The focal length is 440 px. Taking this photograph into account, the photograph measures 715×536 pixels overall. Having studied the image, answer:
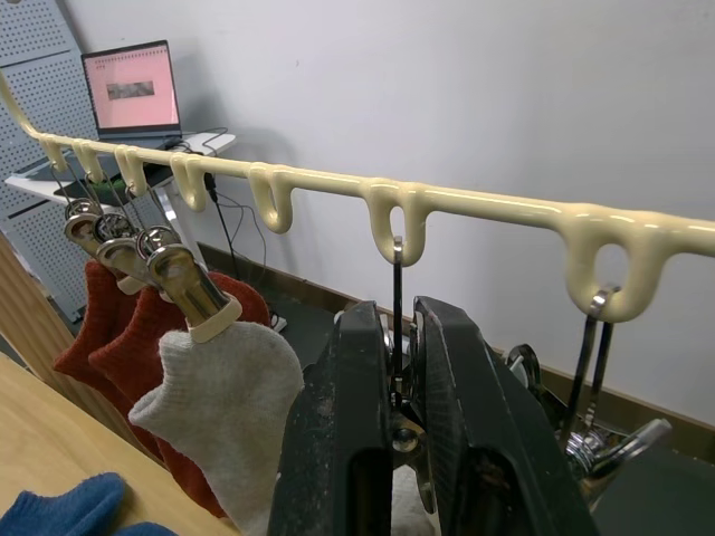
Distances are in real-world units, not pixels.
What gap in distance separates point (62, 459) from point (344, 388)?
40.4 centimetres

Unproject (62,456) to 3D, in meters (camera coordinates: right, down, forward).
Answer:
(-0.247, 0.157, 0.358)

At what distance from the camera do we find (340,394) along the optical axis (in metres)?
0.07

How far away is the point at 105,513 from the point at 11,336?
0.20 metres

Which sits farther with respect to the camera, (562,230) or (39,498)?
(39,498)

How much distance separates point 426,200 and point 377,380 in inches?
1.98

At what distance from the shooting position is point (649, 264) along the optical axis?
0.09 metres

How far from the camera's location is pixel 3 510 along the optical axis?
33.2 centimetres

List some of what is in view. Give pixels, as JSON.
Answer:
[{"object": "clip", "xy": [394, 335]}]

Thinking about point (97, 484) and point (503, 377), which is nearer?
point (503, 377)

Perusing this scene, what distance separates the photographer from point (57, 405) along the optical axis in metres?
0.41

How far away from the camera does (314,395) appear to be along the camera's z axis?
0.07m

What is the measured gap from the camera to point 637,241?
0.09 metres

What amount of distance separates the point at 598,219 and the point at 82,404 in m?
0.50

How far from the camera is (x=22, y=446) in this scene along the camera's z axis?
37.6 centimetres

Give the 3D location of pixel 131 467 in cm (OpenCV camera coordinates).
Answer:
(-17.8, 15.7, 33.8)

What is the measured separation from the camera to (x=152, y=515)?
0.30 m
